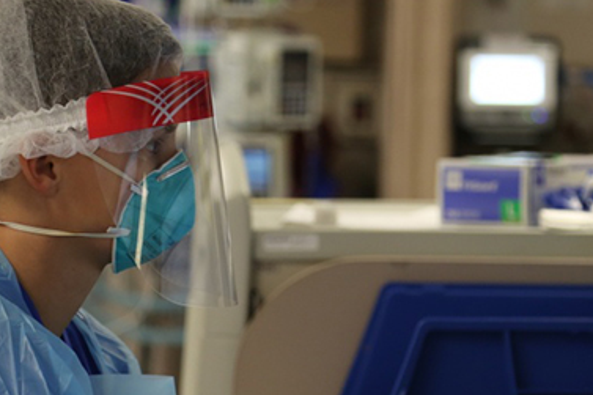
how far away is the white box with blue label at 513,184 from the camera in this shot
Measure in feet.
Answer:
8.2 feet
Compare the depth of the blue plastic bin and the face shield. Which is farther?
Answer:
the blue plastic bin
